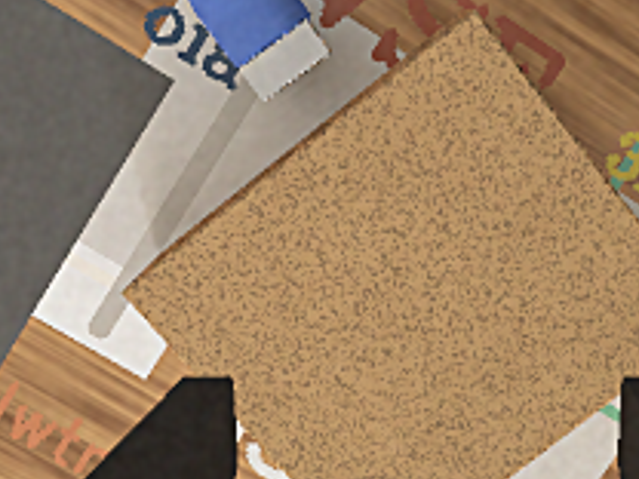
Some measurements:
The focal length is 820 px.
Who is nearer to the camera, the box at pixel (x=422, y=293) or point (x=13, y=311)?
The box at pixel (x=422, y=293) is closer to the camera.

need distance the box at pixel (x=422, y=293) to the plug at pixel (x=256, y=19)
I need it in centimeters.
Around 7.8 centimeters, point to point.

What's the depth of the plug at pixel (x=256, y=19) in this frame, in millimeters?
I'd say 201 millimeters.

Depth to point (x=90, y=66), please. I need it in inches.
Its depth is about 8.9 inches.

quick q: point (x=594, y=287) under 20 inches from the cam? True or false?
True.

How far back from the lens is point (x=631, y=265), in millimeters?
The camera is 194 millimeters from point (x=631, y=265).

